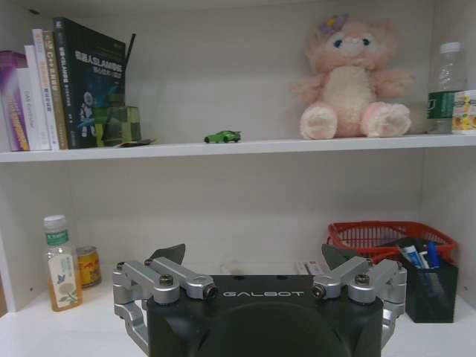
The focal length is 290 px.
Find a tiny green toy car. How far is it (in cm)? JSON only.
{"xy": [222, 135], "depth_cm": 59.4}
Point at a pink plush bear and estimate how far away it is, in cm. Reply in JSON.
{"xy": [349, 82], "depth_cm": 61.0}
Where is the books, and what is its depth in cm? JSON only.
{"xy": [56, 85], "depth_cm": 59.1}
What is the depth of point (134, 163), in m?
0.801
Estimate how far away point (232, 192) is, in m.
0.796
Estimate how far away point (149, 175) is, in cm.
80.4
